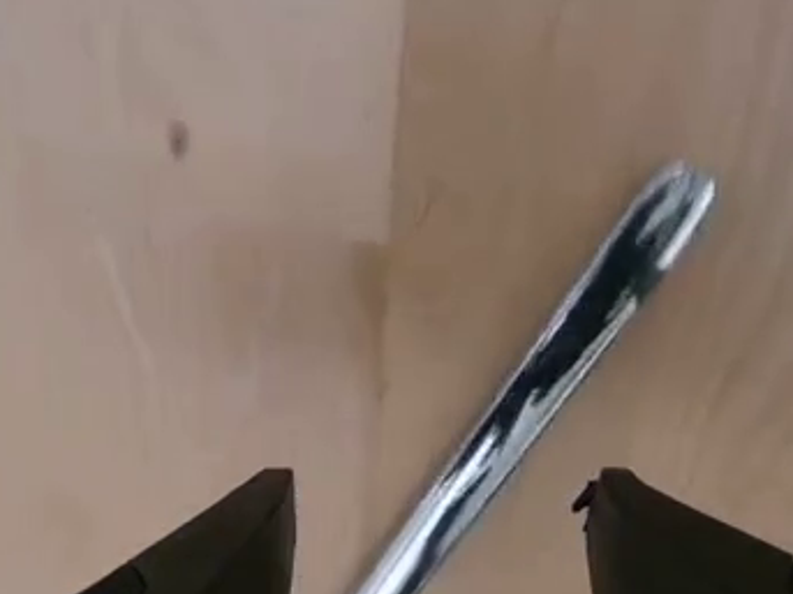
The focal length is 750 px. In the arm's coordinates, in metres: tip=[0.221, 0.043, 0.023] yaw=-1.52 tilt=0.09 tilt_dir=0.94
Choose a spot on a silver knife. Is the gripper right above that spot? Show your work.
Silver knife: at (537, 389)
Spot straight below the gripper: (450, 422)
Error right in the picture: about 0.015 m
Error up in the picture: about 0.007 m
Picture right, in the arm's axes = (cos(yaw), sin(yaw)) = (cos(-1.52), sin(-1.52)) = (0.051, -0.999)
Picture up, in the arm's axes = (-sin(yaw), cos(yaw)) = (0.999, 0.051)
Move = error right * picture right + error up * picture up = 0.015 * (0.051, -0.999) + 0.007 * (0.999, 0.051) = (0.008, -0.015) m
New position = tip + move = (0.221, 0.043) + (0.008, -0.015) = (0.229, 0.028) m
Distance to move = sqrt(0.008^2 + (-0.015)^2) = 0.017 m
Lined up (within 0.02 m)? 0.017 < 0.02, so yes
